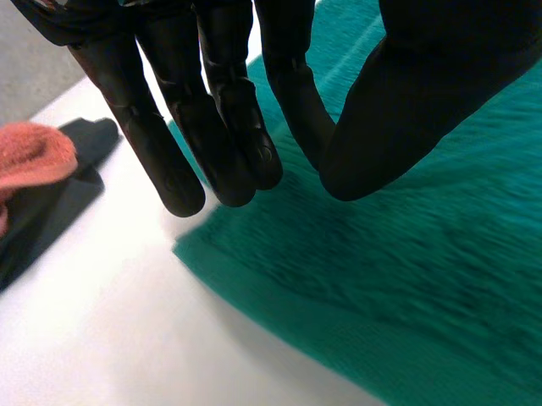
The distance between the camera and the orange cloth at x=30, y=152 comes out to 0.201 m.
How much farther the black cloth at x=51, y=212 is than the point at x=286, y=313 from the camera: 0.089 m.
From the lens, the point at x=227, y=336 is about 0.122 m away.
